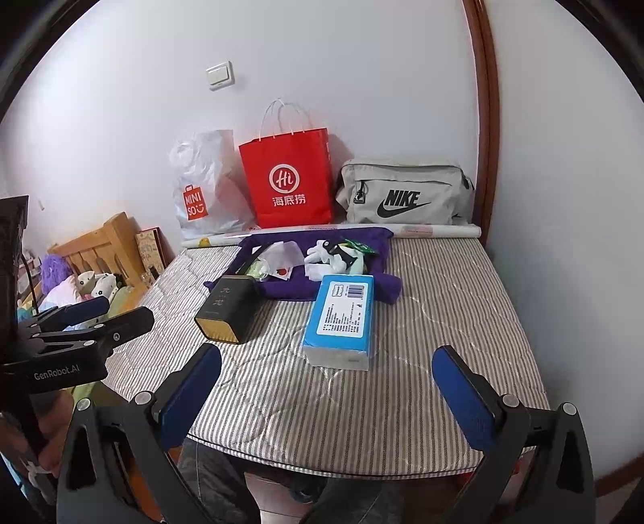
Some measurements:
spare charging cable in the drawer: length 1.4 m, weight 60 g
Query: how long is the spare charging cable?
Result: 1.4 m
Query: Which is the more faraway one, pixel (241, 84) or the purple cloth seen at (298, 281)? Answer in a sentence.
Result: It would be pixel (241, 84).
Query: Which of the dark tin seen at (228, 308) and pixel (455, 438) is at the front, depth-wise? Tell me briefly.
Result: Pixel (455, 438).
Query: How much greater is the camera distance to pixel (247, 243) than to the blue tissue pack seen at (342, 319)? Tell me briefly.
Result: By about 271 millimeters.
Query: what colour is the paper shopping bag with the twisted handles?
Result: red with white lettering
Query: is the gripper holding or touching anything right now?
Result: no, the jaws are open and there's nothing between them.
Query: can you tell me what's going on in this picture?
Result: a striped quilted surface holds a blue and white box, a dark box and a purple cloth with small items on it, with shopping bags and a nike bag lined up behind and black gripper jaws in front.
